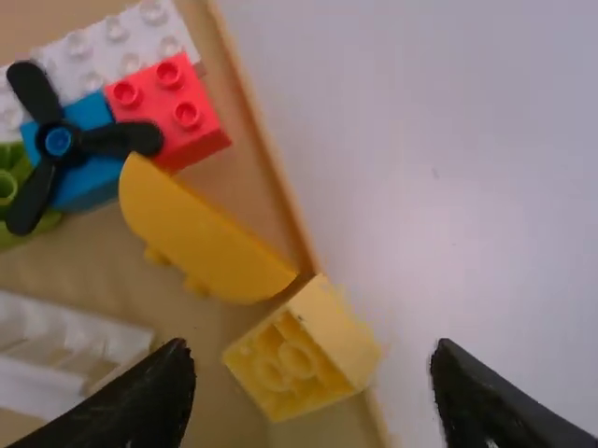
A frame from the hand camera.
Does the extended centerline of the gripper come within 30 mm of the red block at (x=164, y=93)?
no
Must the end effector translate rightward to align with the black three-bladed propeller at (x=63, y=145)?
no
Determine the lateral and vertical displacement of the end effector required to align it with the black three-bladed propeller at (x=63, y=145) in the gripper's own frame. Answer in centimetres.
You'd move 8.3 cm left and 4.4 cm up.
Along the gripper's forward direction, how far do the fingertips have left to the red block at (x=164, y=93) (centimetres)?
Estimated 6.5 cm.
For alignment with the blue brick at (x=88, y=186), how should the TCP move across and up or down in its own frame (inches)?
Move the gripper 3.0 in left and 1.2 in up.
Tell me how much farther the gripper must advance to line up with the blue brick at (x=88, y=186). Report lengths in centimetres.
Roughly 5.0 cm ahead of the tips.
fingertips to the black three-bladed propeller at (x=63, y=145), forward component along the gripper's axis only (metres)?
0.053 m.
